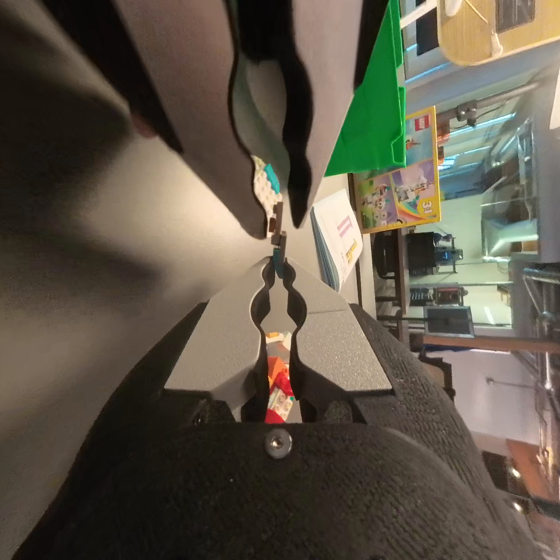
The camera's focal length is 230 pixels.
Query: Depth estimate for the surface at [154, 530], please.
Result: Roughly 3.9 centimeters.
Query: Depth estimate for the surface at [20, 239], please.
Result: Roughly 7.8 centimeters.
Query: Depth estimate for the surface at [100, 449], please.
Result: Roughly 5.3 centimeters.
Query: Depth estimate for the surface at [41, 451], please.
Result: Roughly 7.9 centimeters.
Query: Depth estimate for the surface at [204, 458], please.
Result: Roughly 4.8 centimeters.
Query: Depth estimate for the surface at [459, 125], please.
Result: Roughly 475.9 centimeters.
